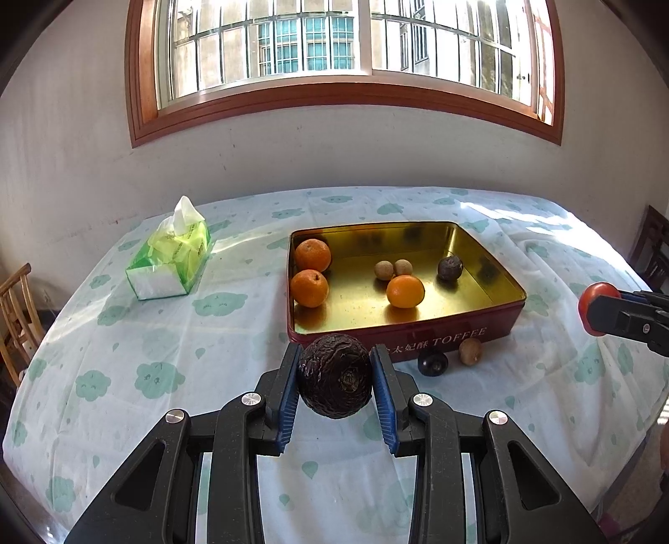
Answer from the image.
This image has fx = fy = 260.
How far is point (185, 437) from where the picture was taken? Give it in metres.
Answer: Looks like 0.057 m.
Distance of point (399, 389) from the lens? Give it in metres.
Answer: It's 0.084 m away.
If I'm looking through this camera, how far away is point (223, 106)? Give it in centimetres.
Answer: The camera is 54.3 cm from point (223, 106).
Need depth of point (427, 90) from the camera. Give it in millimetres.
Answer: Estimated at 541 mm.
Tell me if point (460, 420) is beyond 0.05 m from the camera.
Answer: Yes
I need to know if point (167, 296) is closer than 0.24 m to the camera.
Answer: No
